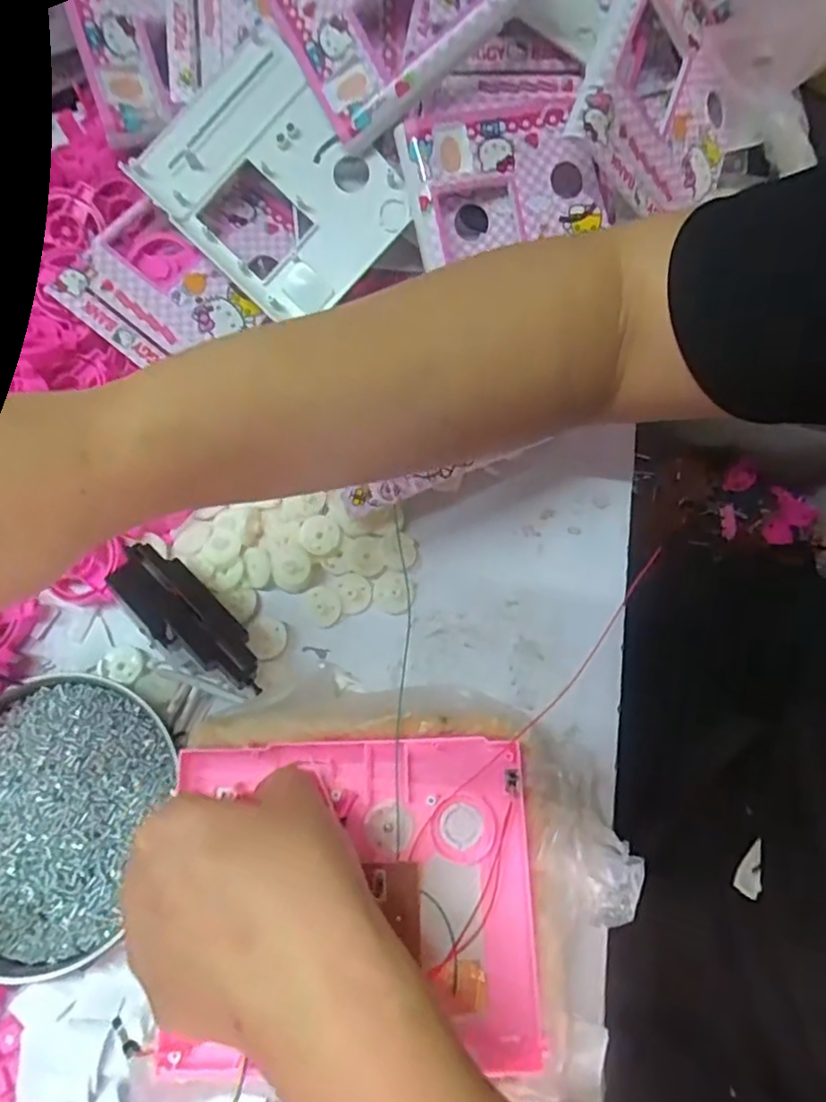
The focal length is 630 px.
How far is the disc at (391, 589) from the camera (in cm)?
36.2
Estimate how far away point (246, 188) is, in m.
0.367
